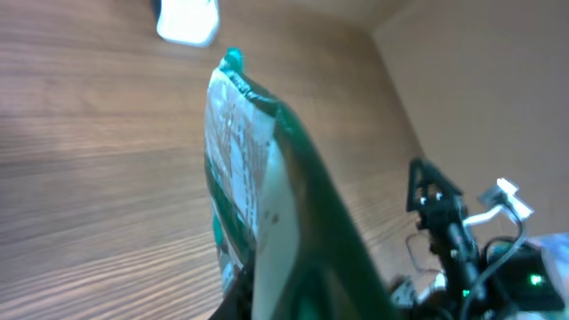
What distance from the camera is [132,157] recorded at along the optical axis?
36.6cm

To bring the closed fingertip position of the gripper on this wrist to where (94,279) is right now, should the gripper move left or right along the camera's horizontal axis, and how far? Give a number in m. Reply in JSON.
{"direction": "left", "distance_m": 0.199}

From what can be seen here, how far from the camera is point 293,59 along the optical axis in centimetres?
65.9

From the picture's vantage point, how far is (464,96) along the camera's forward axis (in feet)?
2.78

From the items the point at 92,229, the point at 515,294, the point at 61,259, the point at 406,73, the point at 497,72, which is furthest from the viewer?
the point at 406,73

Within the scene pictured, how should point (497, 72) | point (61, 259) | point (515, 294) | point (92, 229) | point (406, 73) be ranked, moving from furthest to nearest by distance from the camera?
1. point (406, 73)
2. point (497, 72)
3. point (515, 294)
4. point (92, 229)
5. point (61, 259)

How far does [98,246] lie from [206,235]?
0.13 meters

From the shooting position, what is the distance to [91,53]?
1.239 ft

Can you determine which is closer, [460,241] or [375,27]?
[460,241]

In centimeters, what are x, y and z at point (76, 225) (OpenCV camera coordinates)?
(-22.4, 7.0, 30.6)

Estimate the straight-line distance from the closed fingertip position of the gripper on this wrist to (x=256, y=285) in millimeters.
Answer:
24

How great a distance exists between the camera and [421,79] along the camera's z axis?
0.93 metres

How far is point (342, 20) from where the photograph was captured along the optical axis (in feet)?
2.93

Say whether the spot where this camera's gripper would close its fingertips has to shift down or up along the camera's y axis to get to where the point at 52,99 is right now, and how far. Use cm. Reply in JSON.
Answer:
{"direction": "up", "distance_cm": 10.5}

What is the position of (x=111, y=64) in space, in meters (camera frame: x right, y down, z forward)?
(-0.237, -0.131, 0.390)

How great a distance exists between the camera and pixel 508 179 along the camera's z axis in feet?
2.56

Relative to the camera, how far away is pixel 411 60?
95.6cm

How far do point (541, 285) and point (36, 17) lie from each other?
69.2 cm

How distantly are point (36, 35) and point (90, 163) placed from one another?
0.562ft

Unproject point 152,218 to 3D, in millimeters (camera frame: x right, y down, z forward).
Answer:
(-165, 71, 356)

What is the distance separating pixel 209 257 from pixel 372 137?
21.03 inches

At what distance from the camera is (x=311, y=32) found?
2.452 ft

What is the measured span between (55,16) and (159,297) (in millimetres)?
376

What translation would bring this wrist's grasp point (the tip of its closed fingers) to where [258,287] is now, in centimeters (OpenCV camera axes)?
(-0.6, -0.2, -2.4)

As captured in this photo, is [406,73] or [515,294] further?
[406,73]

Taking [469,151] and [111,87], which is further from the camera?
[469,151]

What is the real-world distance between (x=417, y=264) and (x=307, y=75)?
1.714 ft
